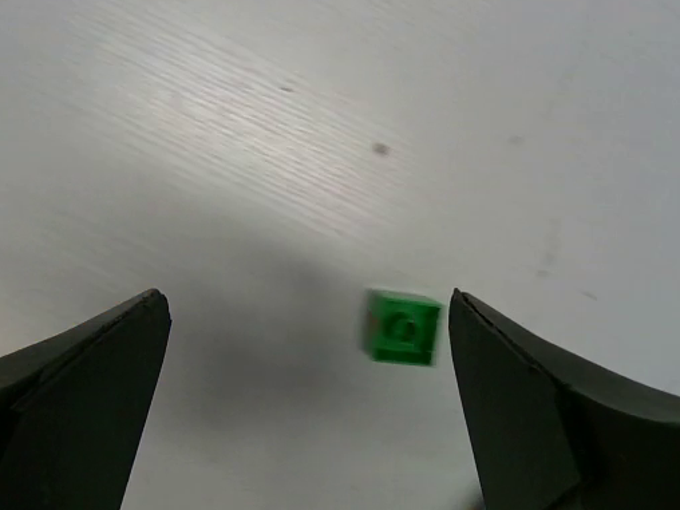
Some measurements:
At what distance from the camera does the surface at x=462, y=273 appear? The depth is 0.278 m.
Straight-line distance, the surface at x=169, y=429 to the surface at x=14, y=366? Just about 0.191 m.
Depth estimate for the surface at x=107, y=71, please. About 0.240 m.
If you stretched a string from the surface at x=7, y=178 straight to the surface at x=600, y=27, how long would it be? Straight line: 0.306 m.
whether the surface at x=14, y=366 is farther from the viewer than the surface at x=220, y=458 No
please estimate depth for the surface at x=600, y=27 I'd estimate 0.274 m.
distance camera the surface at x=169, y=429 The depth is 0.264 m.
